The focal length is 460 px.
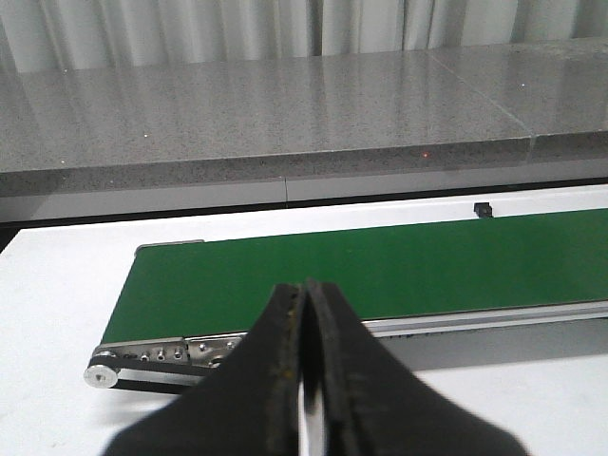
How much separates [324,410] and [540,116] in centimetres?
79.9

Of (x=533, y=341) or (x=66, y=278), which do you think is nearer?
(x=533, y=341)

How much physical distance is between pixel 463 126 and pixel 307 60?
0.58 metres

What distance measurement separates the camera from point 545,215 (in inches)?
21.80

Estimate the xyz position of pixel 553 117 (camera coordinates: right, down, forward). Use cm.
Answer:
(39.8, -14.3, 75.2)

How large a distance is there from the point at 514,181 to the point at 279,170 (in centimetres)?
36.9

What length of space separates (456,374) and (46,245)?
58.0cm

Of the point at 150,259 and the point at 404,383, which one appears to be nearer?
the point at 404,383

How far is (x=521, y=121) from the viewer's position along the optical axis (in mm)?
744

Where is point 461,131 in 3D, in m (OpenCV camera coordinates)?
(0.241, -0.116, 0.722)

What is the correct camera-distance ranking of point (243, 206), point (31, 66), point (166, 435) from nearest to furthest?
point (166, 435)
point (243, 206)
point (31, 66)

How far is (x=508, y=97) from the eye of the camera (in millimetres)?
850

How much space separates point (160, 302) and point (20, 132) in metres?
0.56

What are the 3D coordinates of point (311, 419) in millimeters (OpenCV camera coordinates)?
(1, 47, 103)

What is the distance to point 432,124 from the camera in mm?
753

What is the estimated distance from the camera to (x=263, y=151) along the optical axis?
69.9 centimetres

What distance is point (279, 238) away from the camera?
0.55 m

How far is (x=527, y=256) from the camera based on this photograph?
0.49 meters

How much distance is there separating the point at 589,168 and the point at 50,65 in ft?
4.08

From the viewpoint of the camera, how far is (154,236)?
0.69 m

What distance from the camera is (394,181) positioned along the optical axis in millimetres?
729

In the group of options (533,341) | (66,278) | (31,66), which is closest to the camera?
(533,341)

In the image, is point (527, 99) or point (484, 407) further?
point (527, 99)
